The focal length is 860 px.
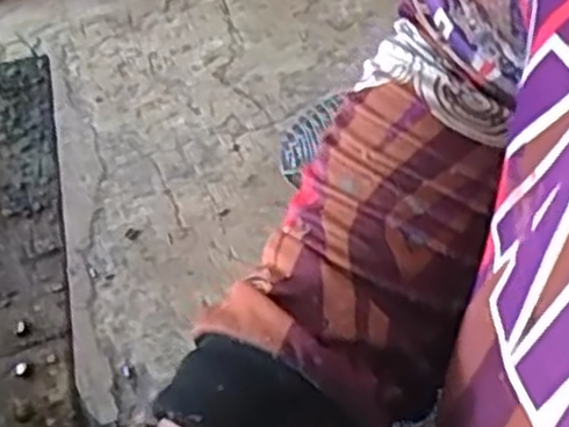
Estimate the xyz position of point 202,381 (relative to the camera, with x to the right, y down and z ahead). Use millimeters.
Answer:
(-27, 56, 296)

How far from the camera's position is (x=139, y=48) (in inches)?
73.66

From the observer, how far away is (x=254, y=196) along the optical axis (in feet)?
5.451

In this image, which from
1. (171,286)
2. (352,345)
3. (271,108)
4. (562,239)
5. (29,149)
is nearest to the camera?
(562,239)

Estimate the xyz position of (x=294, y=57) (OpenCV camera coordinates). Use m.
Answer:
(0.022, -0.342, 1.868)

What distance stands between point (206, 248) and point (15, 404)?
114.6 centimetres

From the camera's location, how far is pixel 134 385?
1.428 meters

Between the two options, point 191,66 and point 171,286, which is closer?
point 171,286

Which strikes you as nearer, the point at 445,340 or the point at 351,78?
the point at 445,340

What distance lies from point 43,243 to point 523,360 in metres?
0.275

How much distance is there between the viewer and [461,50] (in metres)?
0.320

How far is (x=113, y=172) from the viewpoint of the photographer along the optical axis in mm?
1667

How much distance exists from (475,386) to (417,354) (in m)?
0.030

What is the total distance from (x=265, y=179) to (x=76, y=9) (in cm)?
64.1

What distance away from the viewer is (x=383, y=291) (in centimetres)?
30.8

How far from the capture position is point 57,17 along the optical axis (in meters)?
1.920

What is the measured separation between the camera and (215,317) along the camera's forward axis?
309 millimetres

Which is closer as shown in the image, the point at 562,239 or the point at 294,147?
the point at 562,239

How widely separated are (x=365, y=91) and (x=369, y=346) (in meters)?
0.102

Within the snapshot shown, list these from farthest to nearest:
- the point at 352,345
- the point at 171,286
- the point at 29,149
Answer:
1. the point at 171,286
2. the point at 29,149
3. the point at 352,345

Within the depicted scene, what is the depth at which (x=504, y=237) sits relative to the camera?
0.290 metres

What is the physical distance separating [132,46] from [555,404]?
5.658ft

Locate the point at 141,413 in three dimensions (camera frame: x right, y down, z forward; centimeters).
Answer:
(-22.5, 31.4, 141.0)
